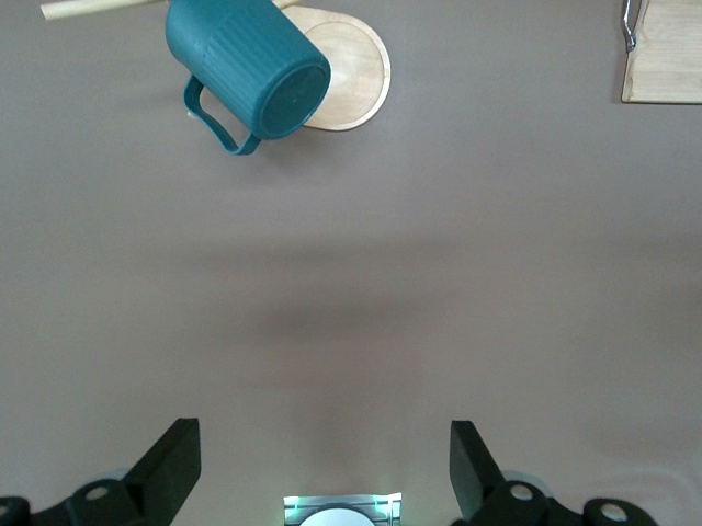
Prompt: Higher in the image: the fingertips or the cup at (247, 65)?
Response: The cup at (247, 65).

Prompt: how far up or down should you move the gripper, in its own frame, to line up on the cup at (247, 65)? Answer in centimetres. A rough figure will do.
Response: 19cm up.

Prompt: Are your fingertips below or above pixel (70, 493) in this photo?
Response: Above.

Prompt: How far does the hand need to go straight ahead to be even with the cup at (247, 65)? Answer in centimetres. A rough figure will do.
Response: 14cm forward.

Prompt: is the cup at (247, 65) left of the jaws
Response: yes

